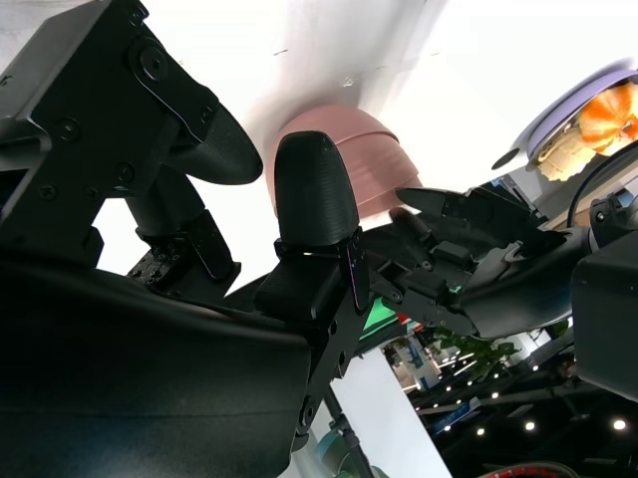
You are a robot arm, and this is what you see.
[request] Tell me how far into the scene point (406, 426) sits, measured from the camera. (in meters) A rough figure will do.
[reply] about 1.93 meters
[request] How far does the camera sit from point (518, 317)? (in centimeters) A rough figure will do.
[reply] about 25 centimeters
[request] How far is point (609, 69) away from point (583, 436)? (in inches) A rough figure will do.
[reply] about 190 inches
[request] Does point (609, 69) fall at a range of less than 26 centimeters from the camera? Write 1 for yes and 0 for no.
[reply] 0
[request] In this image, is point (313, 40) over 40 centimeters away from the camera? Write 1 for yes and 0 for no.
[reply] 0
